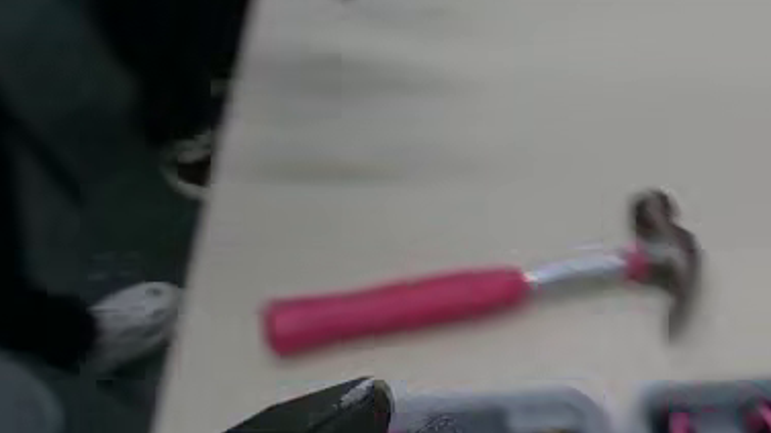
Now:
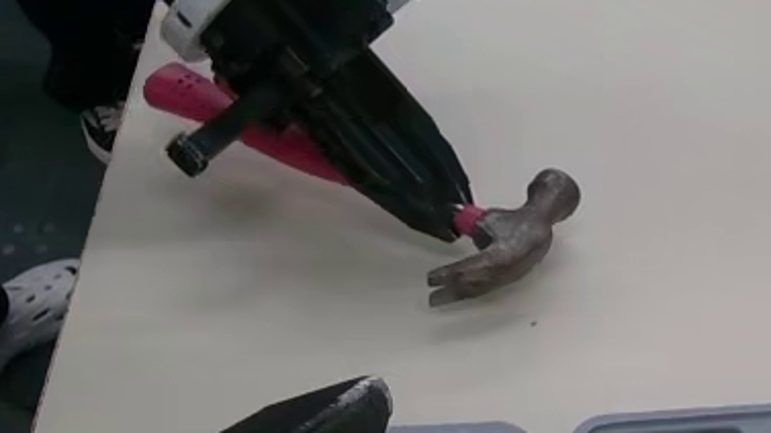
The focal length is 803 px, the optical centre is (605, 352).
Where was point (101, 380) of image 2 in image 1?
[214, 362]
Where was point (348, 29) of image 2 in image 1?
moved
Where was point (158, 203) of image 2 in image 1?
[255, 208]
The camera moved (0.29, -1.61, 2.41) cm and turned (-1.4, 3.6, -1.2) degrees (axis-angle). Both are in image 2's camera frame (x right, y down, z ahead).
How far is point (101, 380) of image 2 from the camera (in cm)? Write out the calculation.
Match in image 1: (214, 362)
Lens distortion: small
Corrected for the turn = (214, 362) rotated by (1.4, -3.6, 1.2) degrees = (150, 333)
Parallax in x = 150 − 101 = 49 px
Pixels from centre = 150 − 605 = -455 px
Depth = (focal length × move right − pixels from centre × move ahead) / parallax = (803 × 0.29 − (-455) × 2.41) / 49 = (232.87 − (-1096.55)) / 49 = 1329.42 / 49 = 27.1 cm
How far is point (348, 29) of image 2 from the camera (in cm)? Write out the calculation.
Match in image 1: it moved, so can't triangulate
Depth by eye ≈ 25.9 cm
